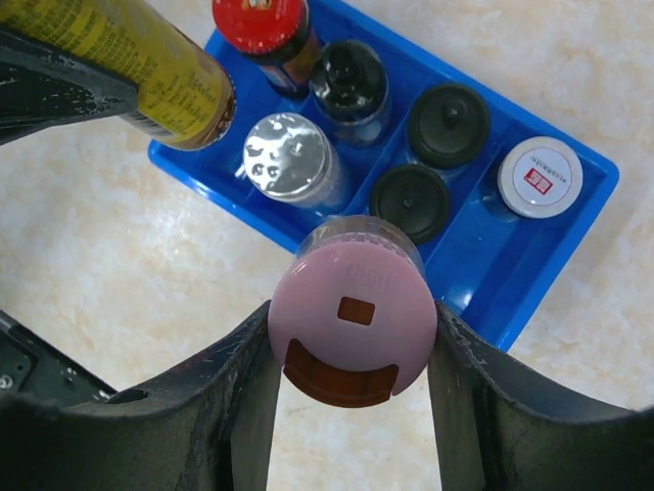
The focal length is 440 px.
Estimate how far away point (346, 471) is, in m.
0.456
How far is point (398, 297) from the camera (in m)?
0.117
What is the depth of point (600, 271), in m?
0.430
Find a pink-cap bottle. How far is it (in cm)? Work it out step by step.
Pixel: (352, 321)
Edges: (286, 273), (429, 355)
Size in pixels = √((429 - 286)² + (355 - 273)²) = 165 px
True size ≈ 4.4 cm
Distance = focal length × true size / size in pixels = 440 × 4.4 / 165 = 11.7 cm
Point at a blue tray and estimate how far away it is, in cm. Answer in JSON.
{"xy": [497, 260], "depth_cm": 43.6}
